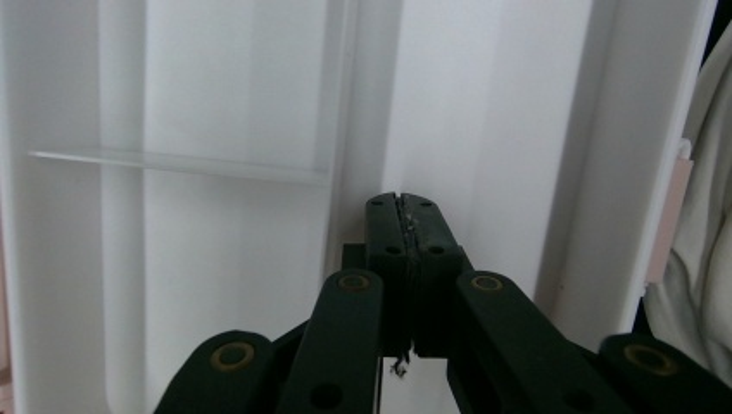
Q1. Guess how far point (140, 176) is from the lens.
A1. about 159 millimeters

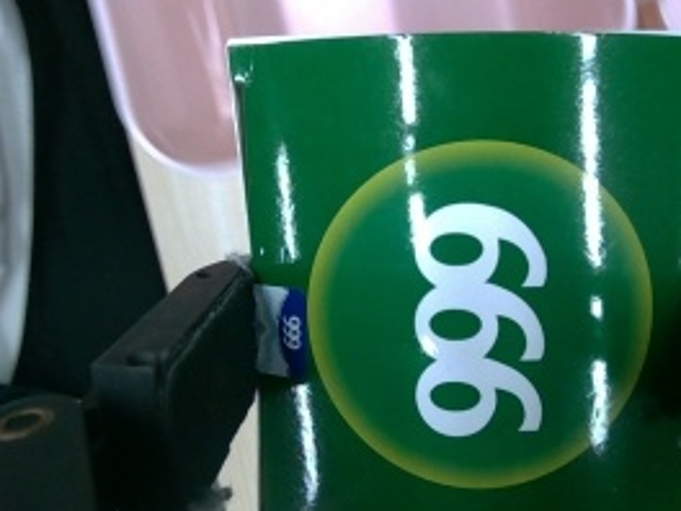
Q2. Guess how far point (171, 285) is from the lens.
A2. about 324 millimeters

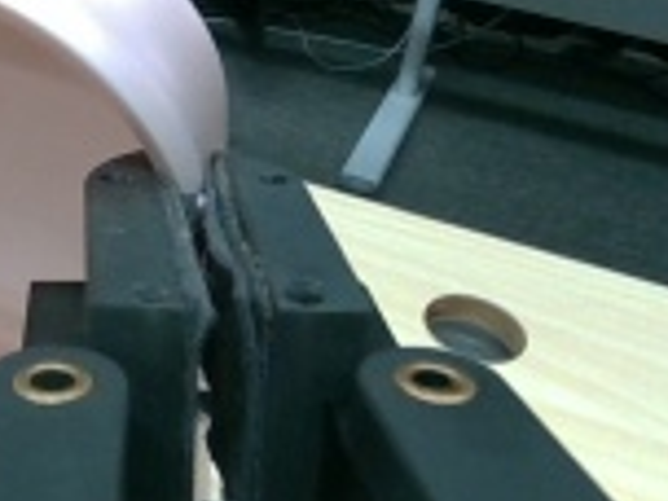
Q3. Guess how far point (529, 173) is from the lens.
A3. about 1888 millimeters

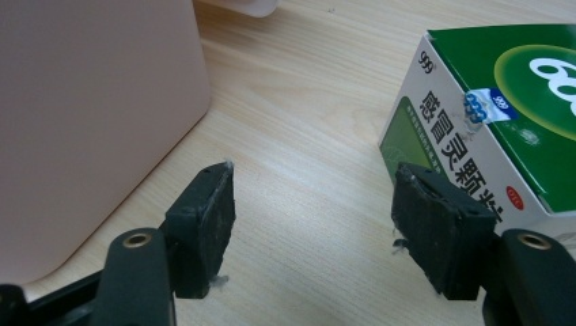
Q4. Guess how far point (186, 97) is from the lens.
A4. about 174 millimeters

